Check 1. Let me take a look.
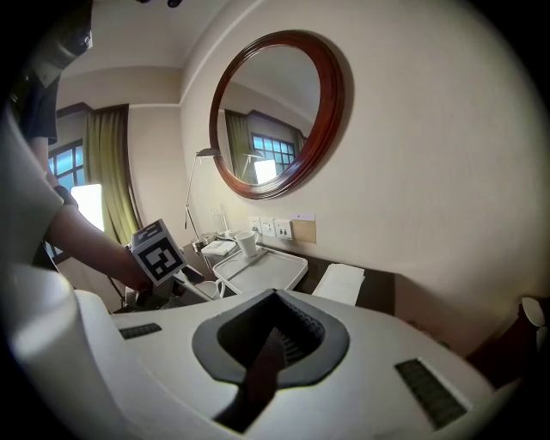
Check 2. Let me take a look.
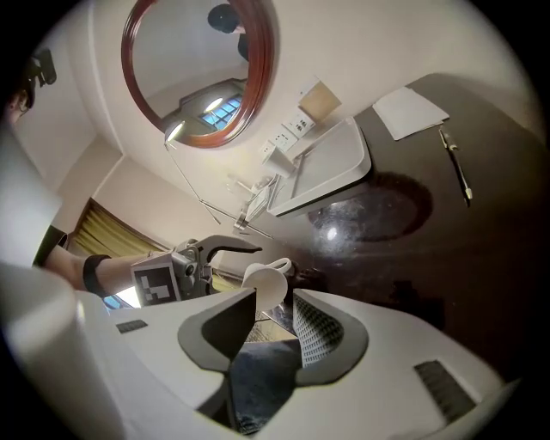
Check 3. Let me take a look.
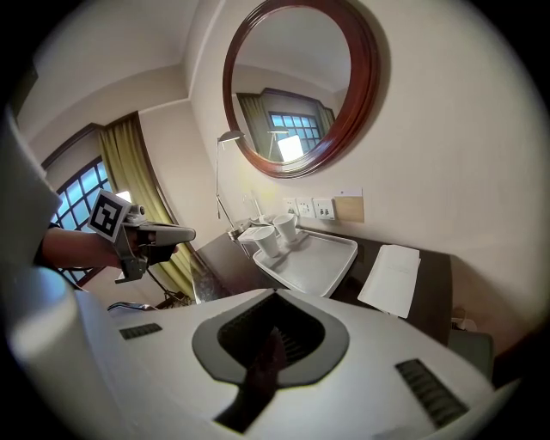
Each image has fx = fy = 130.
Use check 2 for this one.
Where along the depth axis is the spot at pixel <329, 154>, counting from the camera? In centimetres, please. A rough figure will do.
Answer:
around 30 centimeters
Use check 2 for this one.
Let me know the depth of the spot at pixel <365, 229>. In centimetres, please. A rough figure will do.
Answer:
around 16 centimeters
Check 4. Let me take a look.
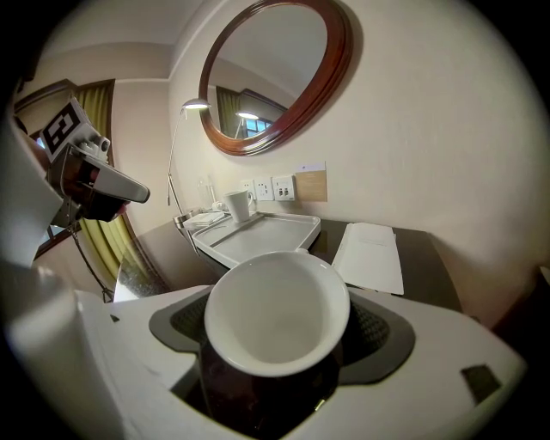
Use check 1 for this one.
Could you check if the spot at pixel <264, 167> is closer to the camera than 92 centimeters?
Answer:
yes
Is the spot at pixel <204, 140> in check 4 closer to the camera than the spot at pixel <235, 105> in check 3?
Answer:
no
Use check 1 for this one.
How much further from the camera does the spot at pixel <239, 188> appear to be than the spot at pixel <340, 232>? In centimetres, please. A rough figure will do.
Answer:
around 24 centimeters
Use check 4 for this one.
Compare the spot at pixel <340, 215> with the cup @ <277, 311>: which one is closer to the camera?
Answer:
the cup @ <277, 311>
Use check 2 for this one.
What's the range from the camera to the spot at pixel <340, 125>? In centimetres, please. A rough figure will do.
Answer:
around 29 centimeters
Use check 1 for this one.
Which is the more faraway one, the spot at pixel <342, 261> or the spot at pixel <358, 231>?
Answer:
the spot at pixel <342, 261>
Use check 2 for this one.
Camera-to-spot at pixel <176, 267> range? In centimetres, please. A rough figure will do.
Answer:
around 15 centimeters
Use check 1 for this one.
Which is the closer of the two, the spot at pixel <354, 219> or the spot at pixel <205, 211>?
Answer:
the spot at pixel <354, 219>
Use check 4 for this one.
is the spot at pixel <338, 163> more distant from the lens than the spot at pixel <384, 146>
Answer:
yes
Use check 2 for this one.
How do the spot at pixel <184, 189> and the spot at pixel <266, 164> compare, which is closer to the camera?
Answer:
the spot at pixel <266, 164>
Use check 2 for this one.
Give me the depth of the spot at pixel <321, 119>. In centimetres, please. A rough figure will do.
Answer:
around 36 centimeters
